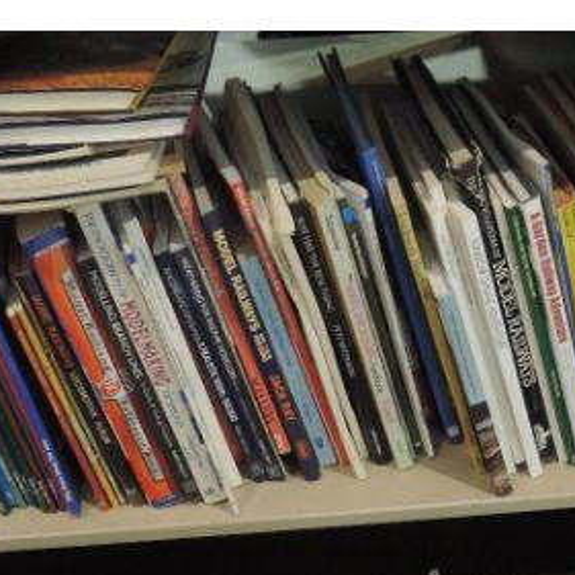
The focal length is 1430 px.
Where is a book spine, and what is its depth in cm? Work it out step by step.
Position in the image: (508, 310)
Endpoints: (471, 164), (547, 455)
Span in the image = √((547 - 471)² + (455 - 164)²) = 301 px
Physical span ≈ 25.6 cm
Depth = focal length × physical span / span in the image = 1430 × 25.6 / 301 = 121.6 cm
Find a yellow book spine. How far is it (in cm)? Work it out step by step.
Position in the image: (434, 324)
Endpoints: (391, 181), (481, 471)
Span in the image = √((481 - 391)² + (471 - 181)²) = 304 px
Physical span ≈ 25.8 cm
Depth = focal length × physical span / span in the image = 1430 × 25.8 / 304 = 121.4 cm
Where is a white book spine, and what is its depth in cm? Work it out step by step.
Position in the image: (146, 342)
Endpoints: (86, 205), (213, 500)
Span in the image = √((213 - 86)² + (500 - 205)²) = 321 px
Physical span ≈ 26.9 cm
Depth = focal length × physical span / span in the image = 1430 × 26.9 / 321 = 119.8 cm
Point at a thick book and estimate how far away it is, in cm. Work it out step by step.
Position in the image: (391, 244)
Endpoints: (334, 52), (453, 436)
Span in the image = √((453 - 334)² + (436 - 52)²) = 402 px
Physical span ≈ 33.8 cm
Depth = focal length × physical span / span in the image = 1430 × 33.8 / 402 = 120.2 cm
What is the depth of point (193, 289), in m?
1.200
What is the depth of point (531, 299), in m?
1.216
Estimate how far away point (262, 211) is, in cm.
118.5
